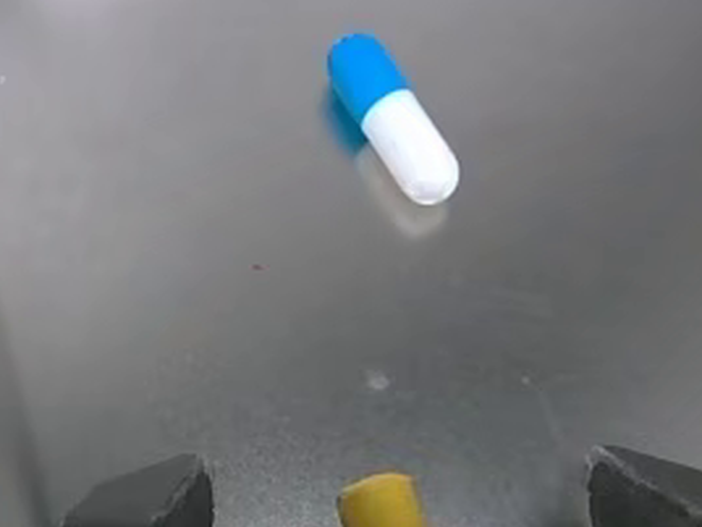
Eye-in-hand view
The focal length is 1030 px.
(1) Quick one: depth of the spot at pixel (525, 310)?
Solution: 11.6 centimetres
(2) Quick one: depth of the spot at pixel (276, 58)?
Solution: 13.1 centimetres
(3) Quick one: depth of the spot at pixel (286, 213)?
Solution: 12.0 centimetres
